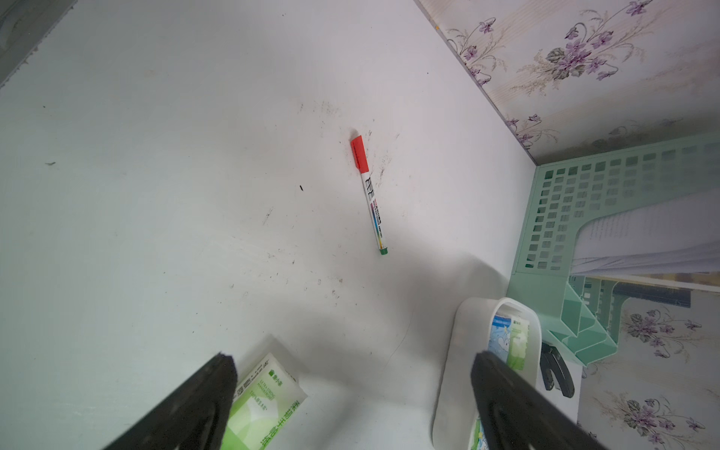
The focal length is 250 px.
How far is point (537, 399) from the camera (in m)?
0.069
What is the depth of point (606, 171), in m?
0.474
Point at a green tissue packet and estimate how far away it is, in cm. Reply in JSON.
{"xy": [261, 405], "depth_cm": 22.5}
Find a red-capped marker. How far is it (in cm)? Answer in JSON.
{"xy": [369, 194], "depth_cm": 31.7}
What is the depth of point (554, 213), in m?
0.504
